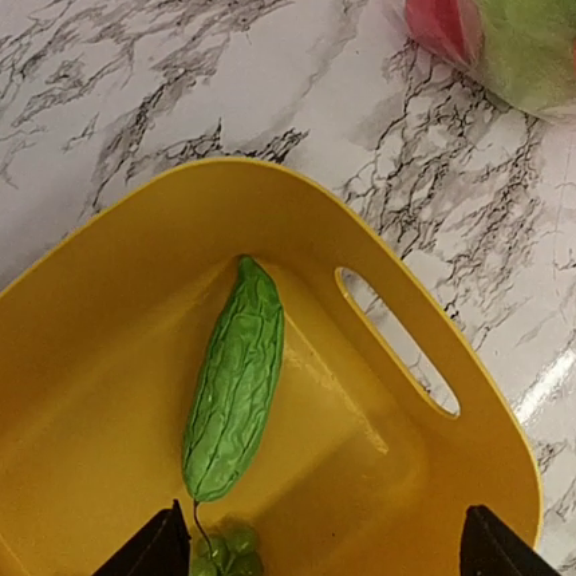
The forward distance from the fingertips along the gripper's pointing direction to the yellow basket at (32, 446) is 11 cm.
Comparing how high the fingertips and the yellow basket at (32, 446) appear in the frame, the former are lower.
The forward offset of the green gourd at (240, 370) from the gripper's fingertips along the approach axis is 12 cm.
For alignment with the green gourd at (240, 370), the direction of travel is left.
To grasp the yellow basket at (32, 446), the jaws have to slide left.
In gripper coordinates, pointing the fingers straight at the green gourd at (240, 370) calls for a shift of 4 cm left and 3 cm down.
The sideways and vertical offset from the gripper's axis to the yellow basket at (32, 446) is 18 cm left and 10 cm down.
